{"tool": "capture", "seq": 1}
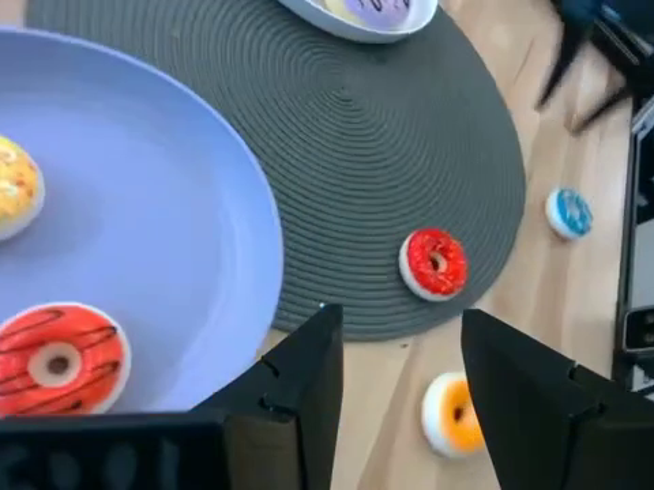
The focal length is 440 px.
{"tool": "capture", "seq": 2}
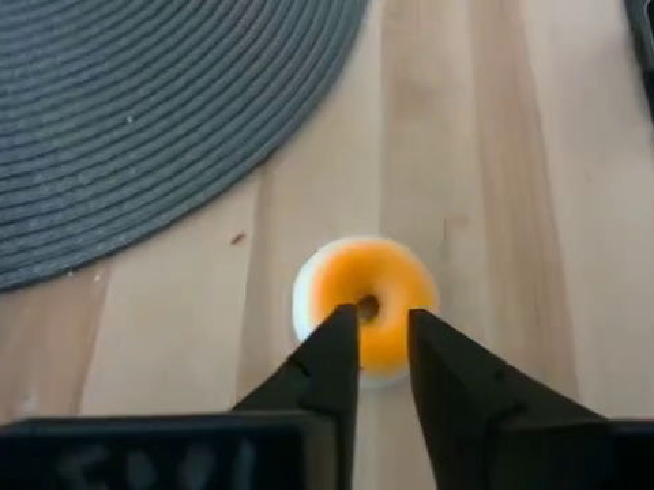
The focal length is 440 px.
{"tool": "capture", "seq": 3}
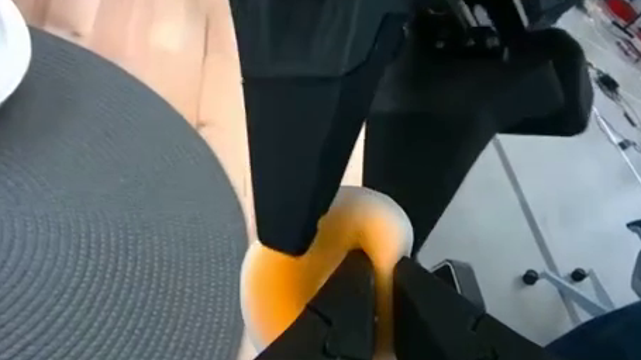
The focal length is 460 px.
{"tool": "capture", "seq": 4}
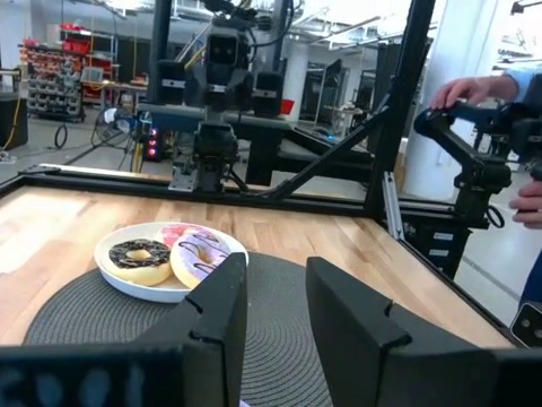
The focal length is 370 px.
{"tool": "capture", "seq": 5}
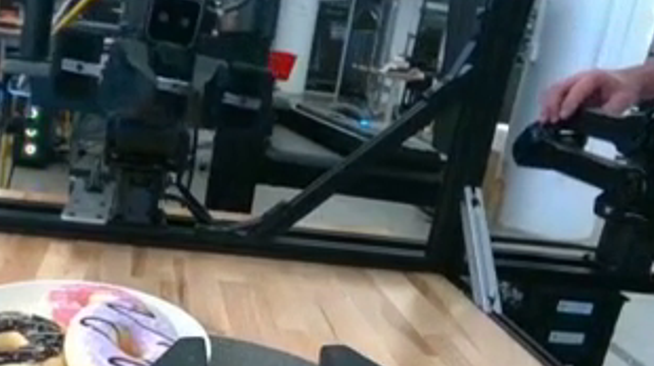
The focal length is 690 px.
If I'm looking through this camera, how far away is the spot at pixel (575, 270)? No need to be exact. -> roughly 0.89 meters
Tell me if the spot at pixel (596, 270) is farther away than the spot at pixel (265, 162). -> nope
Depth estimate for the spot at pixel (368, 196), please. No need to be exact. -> roughly 0.90 meters
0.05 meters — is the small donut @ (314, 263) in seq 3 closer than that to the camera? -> nope
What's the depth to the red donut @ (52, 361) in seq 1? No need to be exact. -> roughly 0.19 meters
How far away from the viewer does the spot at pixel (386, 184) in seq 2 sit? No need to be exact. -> roughly 0.17 meters
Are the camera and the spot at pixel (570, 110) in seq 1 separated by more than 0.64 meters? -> nope
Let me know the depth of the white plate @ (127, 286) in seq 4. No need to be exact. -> roughly 0.40 meters
